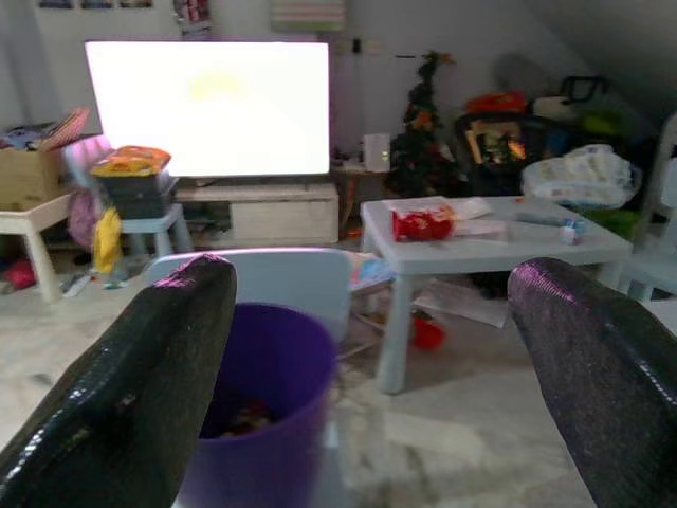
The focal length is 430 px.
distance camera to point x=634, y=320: 7 cm
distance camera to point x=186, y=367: 7 cm
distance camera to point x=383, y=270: 130 cm
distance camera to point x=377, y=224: 139 cm
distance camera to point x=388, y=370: 129 cm
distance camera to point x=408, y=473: 107 cm
